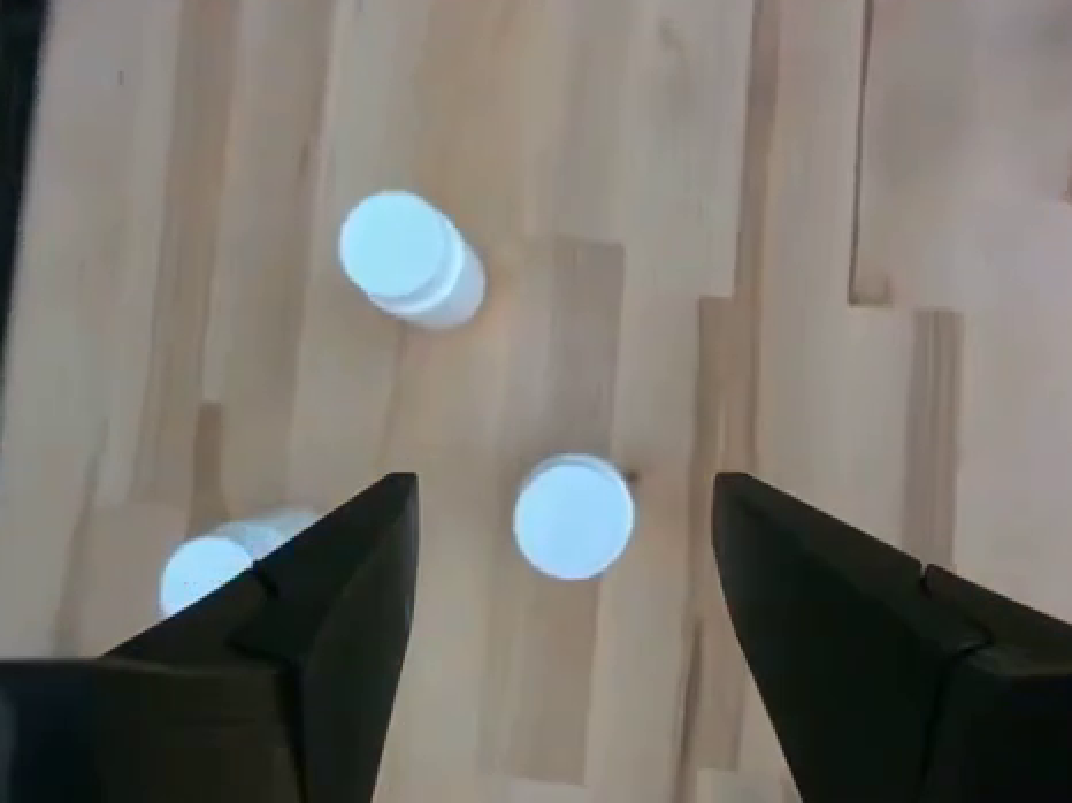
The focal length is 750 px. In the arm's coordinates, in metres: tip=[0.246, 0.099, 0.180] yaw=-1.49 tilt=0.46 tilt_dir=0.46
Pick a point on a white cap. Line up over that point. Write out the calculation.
White cap: at (573, 505)
Where the gripper would land: (618, 471)
Gap right in the picture ≈ -0.014 m
Gap up in the picture ≈ -0.010 m
Picture right, in the arm's axes = (cos(yaw), sin(yaw)) = (cos(-1.49), sin(-1.49)) = (0.081, -0.997)
Picture up, in the arm's axes = (-sin(yaw), cos(yaw)) = (0.997, 0.081)
Move = gap right * picture right + gap up * picture up = -0.014 * (0.081, -0.997) + (-0.010) * (0.997, 0.081) = (-0.011, 0.013) m
Target = tip + move = (0.246, 0.099) + (-0.011, 0.013) = (0.235, 0.112) m
Distance to move = sqrt((-0.011)^2 + 0.013^2) = 0.017 m
Lined up before moving (within 0.02 m)? 0.017 < 0.02, so yes
